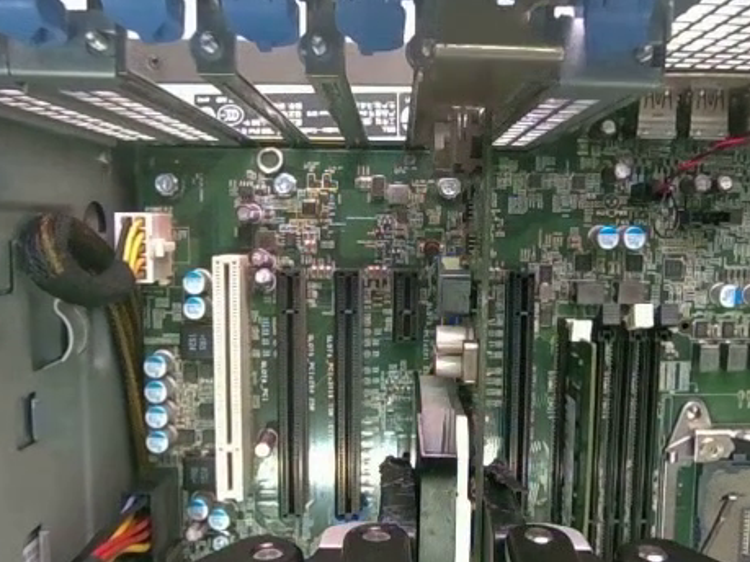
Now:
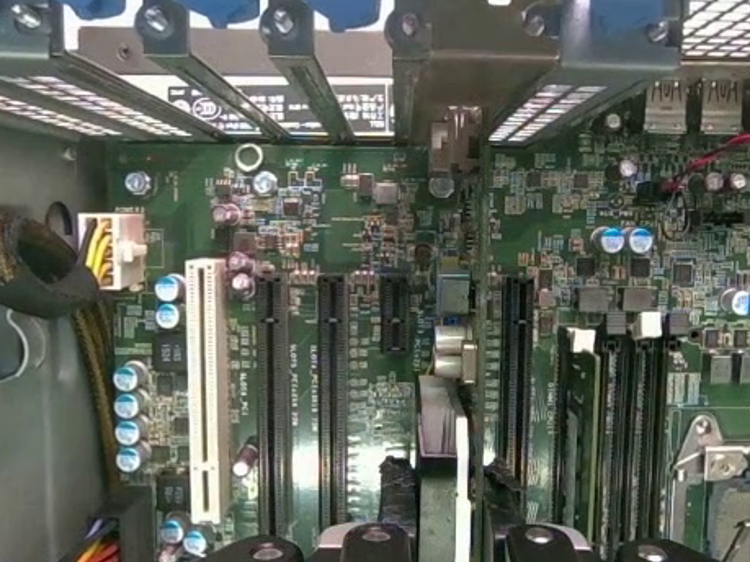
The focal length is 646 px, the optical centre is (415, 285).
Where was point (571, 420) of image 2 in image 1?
[569, 405]
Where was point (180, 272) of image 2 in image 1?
[206, 267]
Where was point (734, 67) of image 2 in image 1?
[719, 78]
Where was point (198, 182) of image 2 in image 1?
[222, 183]
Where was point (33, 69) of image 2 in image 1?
[97, 85]
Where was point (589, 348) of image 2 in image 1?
[586, 338]
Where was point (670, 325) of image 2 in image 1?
[662, 317]
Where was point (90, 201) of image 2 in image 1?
[123, 201]
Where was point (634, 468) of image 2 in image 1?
[629, 450]
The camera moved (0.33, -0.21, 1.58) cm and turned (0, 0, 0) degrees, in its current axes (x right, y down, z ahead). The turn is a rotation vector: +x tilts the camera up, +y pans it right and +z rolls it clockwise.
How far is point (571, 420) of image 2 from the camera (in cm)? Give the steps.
In image 1: (569, 405)
Lens distortion: small
With the camera's turn undone = (569, 405) rotated by (0, 0, 0) degrees = (569, 405)
Shift in y = 405 - 420 = -15 px
Pixels from centre = 405 - 285 = 120 px
Depth = (focal length * move down - pixels from centre * move ahead) / shift = (646 * (-0.21) - 120 * 1.58) / (-15) = (-135.66 - 189.6) / (-15) = -325.26 / (-15) = 21.7 cm
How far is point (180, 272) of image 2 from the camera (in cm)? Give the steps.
In image 1: (206, 267)
Lens distortion: small
With the camera's turn undone = (206, 267) rotated by (0, 0, 0) degrees = (206, 267)
Shift in x = 206 - 180 = 26 px
Pixels from centre = 206 - 415 = -209 px
Depth = (focal length * move right - pixels from centre * move ahead) / shift = (646 * 0.33 - (-209) * 1.58) / 26 = (213.18 - (-330.22)) / 26 = 543.4 / 26 = 20.9 cm
